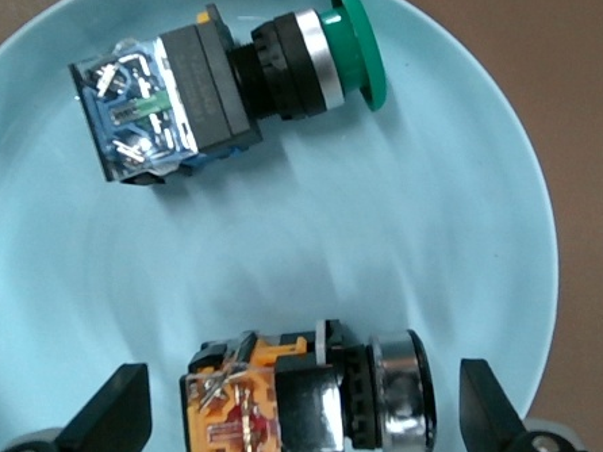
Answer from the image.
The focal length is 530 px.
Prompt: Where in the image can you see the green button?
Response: (215, 94)

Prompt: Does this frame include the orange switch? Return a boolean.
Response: True

